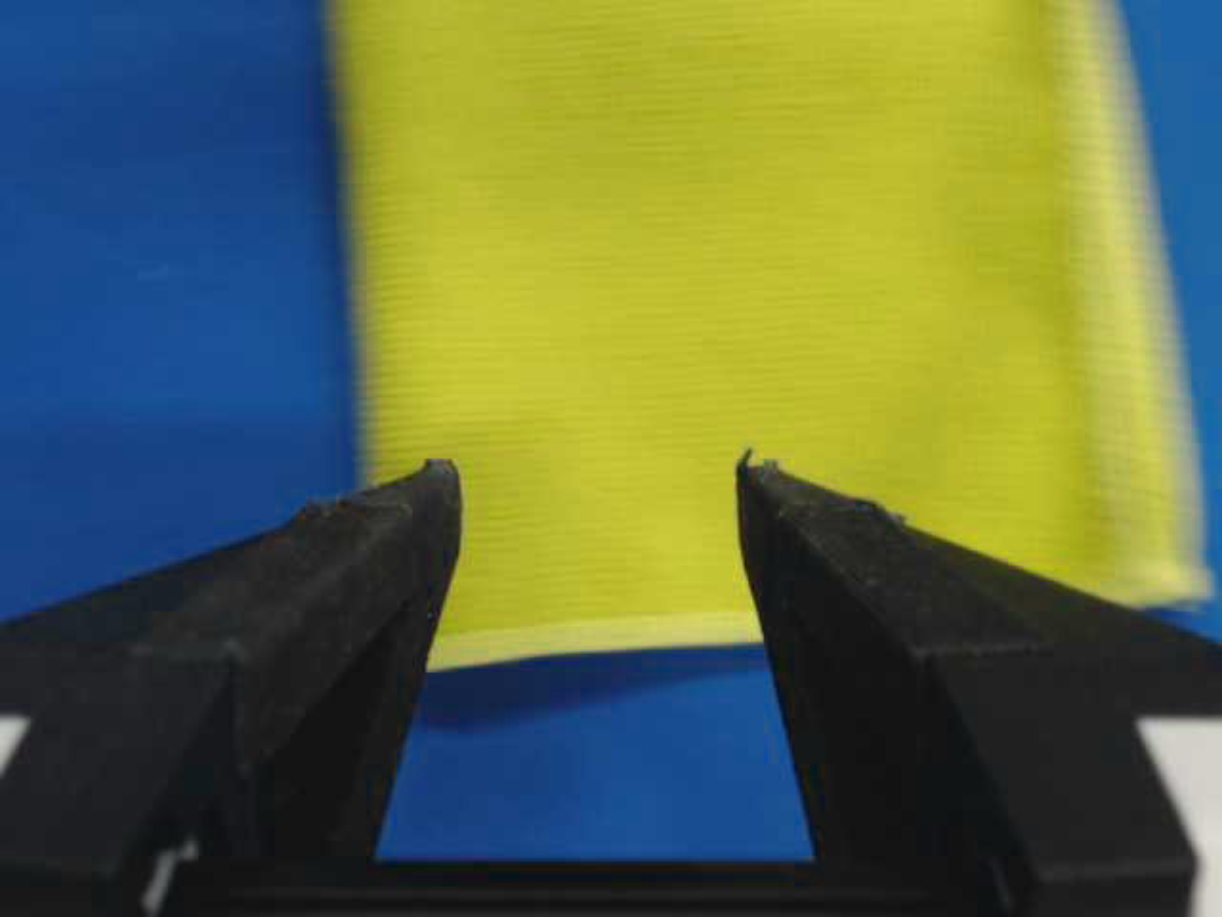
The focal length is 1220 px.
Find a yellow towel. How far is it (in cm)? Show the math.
Location: (842, 237)
Endpoints: (360, 336), (1159, 266)
Apparent size = √((1159 − 360)² + (336 − 266)²) = 802 px
Real size ≈ 13.9 cm
Depth = focal length × real size ÷ apparent size = 1220 × 13.9 ÷ 802 = 21.1 cm
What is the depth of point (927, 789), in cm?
9.5
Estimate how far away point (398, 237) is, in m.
0.21
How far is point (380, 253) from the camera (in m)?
0.21
